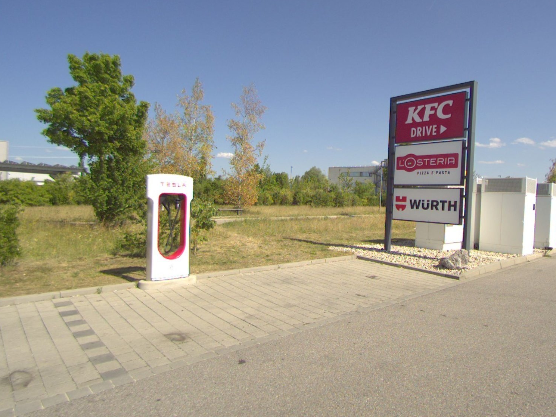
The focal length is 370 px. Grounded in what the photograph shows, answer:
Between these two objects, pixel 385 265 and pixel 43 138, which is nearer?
pixel 385 265

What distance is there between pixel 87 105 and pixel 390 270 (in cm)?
930

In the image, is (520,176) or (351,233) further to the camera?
(351,233)

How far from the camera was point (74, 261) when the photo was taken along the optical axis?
7.89m

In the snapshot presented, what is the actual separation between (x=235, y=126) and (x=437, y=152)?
20587mm

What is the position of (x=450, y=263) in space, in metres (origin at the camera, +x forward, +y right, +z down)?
(8.20, 3.97, 1.22)

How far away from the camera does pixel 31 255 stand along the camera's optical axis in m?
7.82

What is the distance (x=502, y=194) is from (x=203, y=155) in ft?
68.3

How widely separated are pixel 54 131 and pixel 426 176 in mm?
10239

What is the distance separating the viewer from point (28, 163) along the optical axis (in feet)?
135

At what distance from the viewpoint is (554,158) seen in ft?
201

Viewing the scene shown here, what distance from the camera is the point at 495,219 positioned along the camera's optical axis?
11.0m

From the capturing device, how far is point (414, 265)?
27.8 ft

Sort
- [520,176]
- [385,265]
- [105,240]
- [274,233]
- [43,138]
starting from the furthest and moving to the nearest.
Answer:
[274,233] → [43,138] → [520,176] → [105,240] → [385,265]

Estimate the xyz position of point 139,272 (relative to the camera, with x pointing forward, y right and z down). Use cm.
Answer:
(711, -259, 115)

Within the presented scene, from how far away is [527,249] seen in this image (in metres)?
10.9

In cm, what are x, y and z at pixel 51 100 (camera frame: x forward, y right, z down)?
(1104, -649, -299)

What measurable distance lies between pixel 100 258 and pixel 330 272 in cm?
491

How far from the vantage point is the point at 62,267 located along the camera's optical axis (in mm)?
7400

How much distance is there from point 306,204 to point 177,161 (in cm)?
1623

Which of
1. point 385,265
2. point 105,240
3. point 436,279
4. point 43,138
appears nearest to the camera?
point 436,279

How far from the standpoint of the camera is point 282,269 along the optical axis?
25.7 feet

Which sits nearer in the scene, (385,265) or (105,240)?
(385,265)
